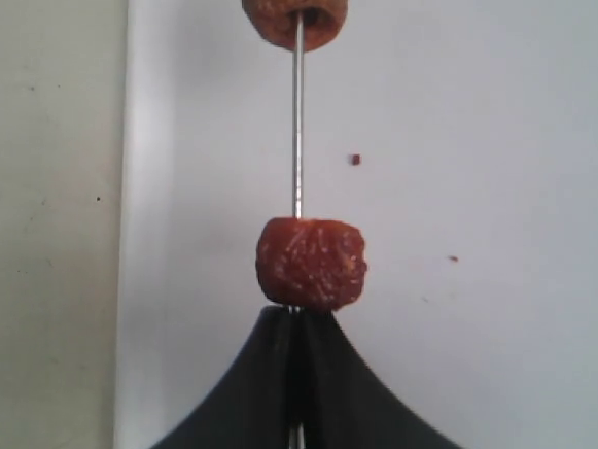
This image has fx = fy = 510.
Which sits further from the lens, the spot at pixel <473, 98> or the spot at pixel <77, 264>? spot at pixel <77, 264>
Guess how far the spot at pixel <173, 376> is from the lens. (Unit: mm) 201
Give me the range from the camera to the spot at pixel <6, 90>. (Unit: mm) 263
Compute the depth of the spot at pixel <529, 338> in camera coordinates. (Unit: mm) 139
